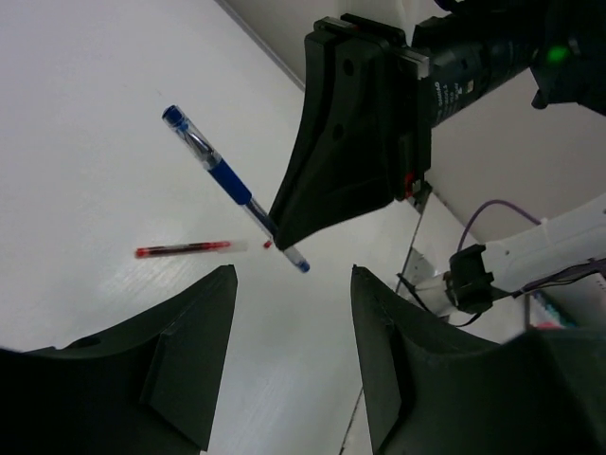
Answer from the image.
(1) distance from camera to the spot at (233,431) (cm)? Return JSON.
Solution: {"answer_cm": 38.8}
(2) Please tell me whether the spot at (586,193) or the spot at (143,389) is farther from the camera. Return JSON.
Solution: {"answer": "spot at (586,193)"}
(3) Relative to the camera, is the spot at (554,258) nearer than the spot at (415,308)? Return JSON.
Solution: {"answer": false}
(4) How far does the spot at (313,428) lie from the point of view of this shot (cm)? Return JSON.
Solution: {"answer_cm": 44.1}
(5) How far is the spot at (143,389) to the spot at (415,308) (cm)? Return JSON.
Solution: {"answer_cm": 6.7}
